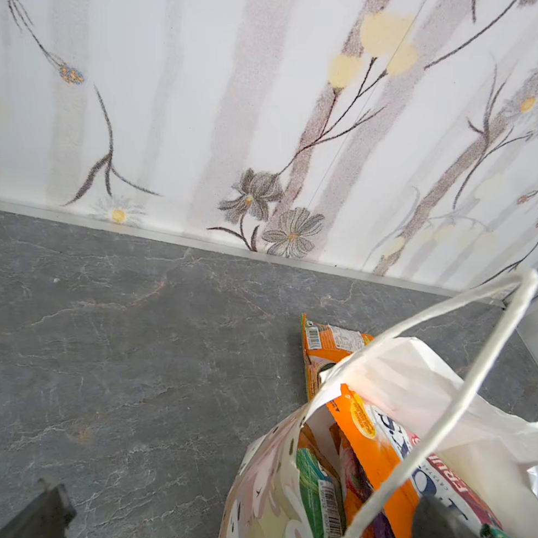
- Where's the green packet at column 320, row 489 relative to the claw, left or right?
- Right!
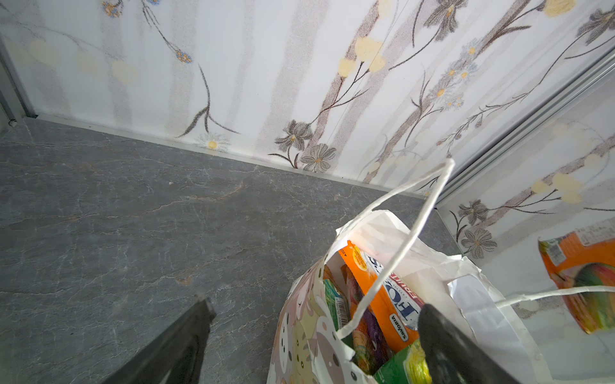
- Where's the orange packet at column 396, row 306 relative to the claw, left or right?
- Right!
